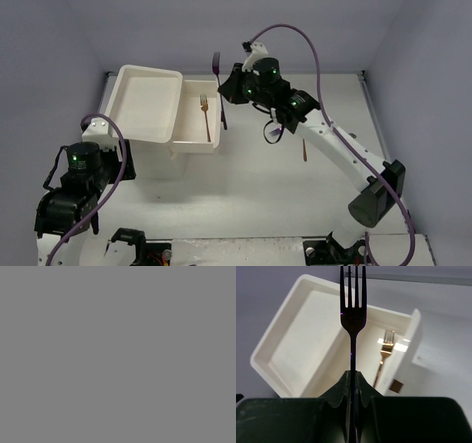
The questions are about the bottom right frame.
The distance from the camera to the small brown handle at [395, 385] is 257 mm.
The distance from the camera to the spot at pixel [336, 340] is 294 mm.
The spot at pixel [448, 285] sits 456 mm from the camera.
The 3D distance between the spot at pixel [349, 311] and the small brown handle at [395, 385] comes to 177 mm.
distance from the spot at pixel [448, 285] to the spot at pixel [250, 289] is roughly 648 mm
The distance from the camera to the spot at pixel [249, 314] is 506 mm.
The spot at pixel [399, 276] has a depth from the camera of 559 mm.
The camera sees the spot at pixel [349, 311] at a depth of 130 mm.
